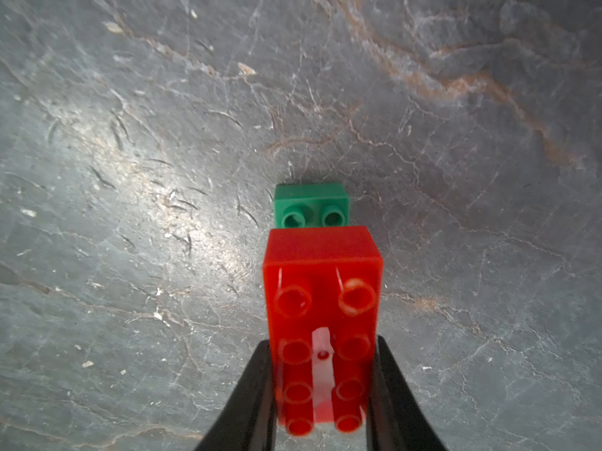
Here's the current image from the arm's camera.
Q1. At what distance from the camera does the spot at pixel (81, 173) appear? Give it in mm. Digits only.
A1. 114

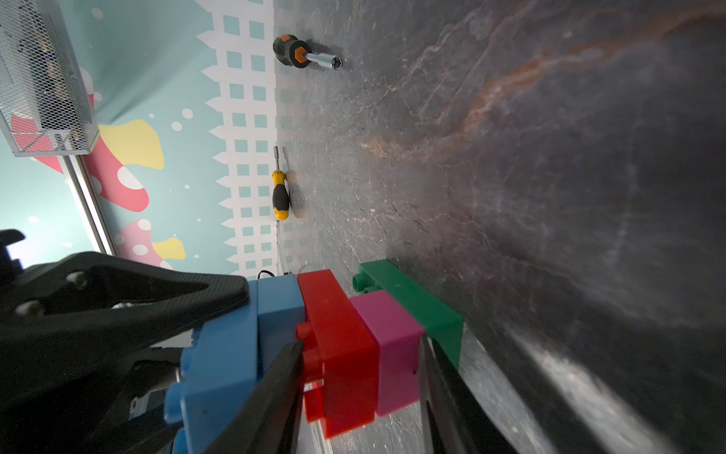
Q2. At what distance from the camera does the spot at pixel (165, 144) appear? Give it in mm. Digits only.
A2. 602

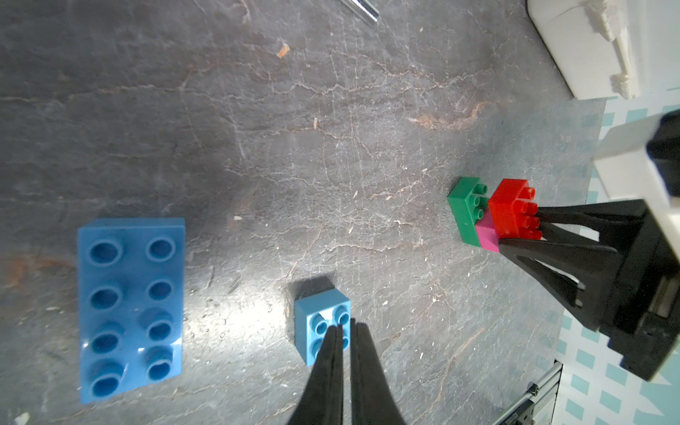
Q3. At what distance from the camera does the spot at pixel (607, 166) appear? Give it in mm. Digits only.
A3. 126

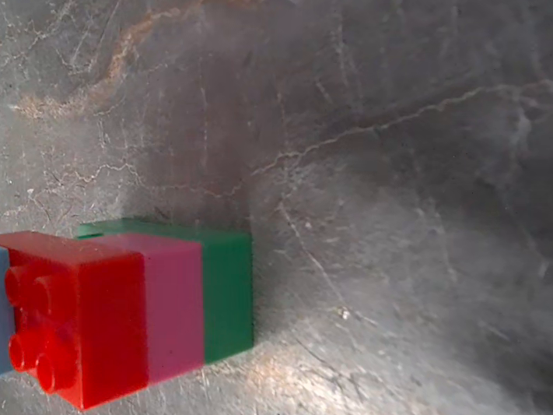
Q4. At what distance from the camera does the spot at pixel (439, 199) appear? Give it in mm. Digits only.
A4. 123

